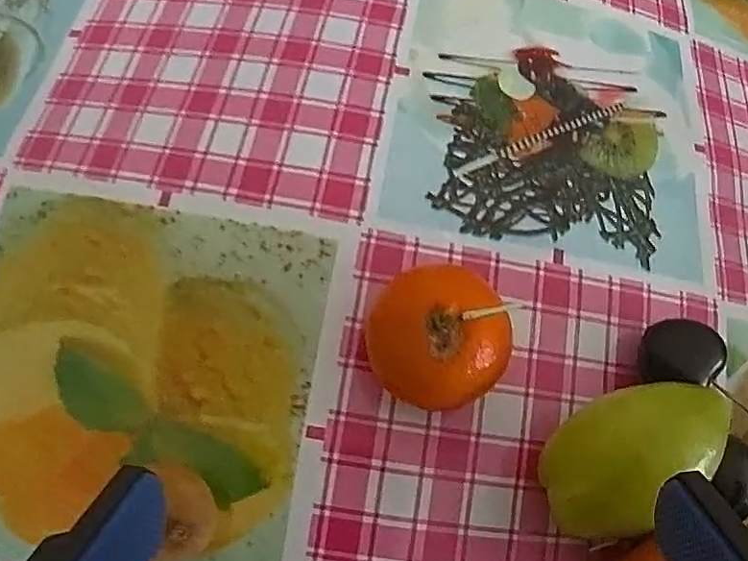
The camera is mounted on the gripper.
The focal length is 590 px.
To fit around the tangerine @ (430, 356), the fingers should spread 1.2 inches.
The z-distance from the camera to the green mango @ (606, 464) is 5.1 inches.
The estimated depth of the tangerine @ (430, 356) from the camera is 5.3 inches.
